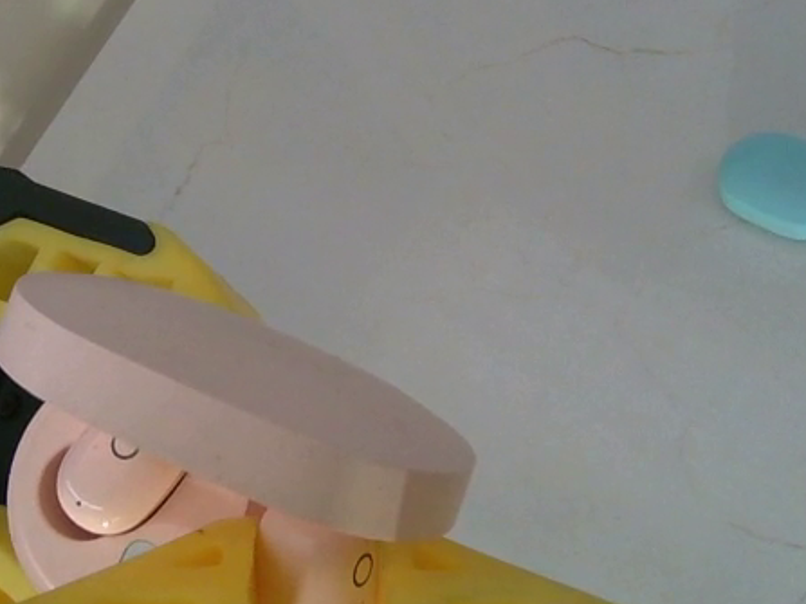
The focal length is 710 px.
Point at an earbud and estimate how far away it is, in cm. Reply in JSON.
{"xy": [110, 484], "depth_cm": 9.5}
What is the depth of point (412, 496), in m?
0.068
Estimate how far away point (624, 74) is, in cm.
40.9
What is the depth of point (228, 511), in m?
0.094
